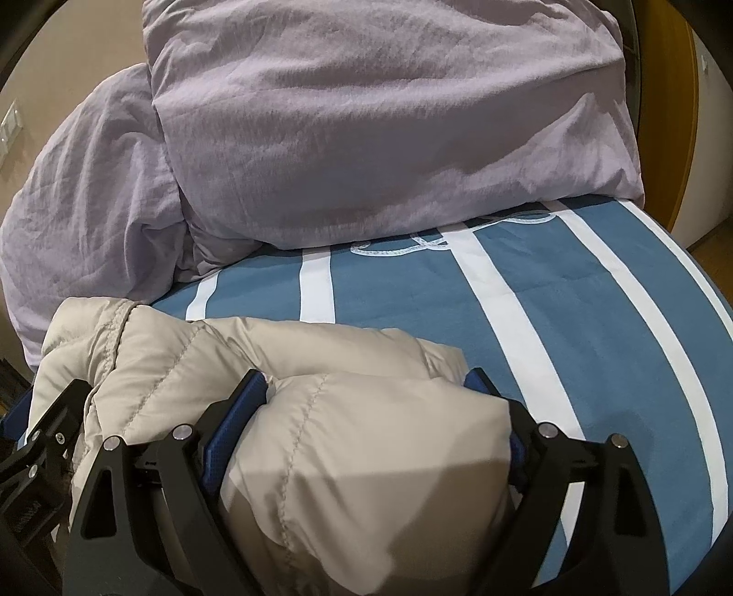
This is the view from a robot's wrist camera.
Where along the depth axis is pixel <487, 206>, counting from the camera?
Answer:
Approx. 9.2 in.
Which of pixel <159, 386> or pixel <284, 293> is the shorter distance from the camera?
Answer:
Pixel <159, 386>.
Say the depth of pixel <239, 287>.
Answer:
Approx. 10.2 in.
which is deeper pixel <312, 174> or pixel <545, 442>
Answer:
Pixel <312, 174>.
Taking depth into account, what's the distance between pixel <159, 386> and pixel <487, 206>?
Answer:
Approx. 10.8 in.
